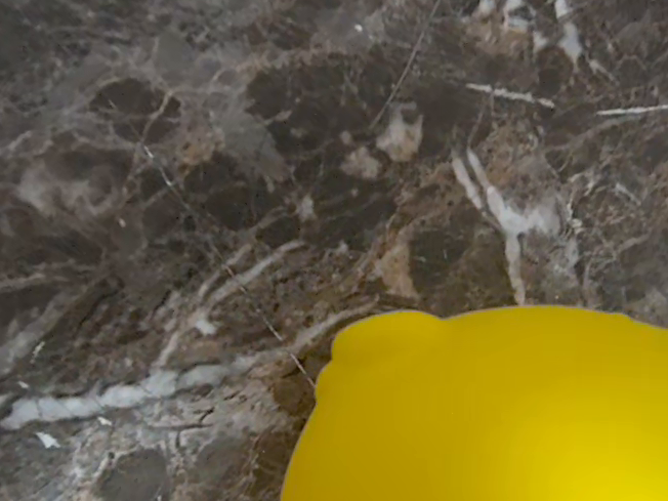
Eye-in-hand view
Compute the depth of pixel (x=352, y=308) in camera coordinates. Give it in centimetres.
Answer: 18.8
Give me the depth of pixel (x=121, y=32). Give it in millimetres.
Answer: 181
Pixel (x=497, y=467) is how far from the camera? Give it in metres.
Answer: 0.101
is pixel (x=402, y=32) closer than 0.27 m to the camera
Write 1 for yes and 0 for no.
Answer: 1
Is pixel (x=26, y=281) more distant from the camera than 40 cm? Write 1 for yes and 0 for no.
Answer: 0
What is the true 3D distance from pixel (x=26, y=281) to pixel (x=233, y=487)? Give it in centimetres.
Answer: 6.7
